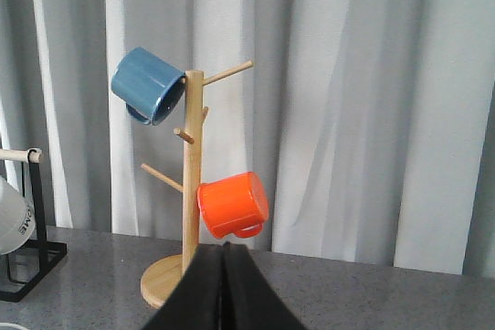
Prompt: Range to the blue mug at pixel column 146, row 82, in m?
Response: 0.521 meters

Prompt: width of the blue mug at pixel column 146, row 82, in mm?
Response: 81 millimeters

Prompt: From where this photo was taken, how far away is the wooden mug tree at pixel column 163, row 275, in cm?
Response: 62.0 centimeters

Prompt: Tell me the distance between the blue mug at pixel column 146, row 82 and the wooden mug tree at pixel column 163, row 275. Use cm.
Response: 26.6 centimeters

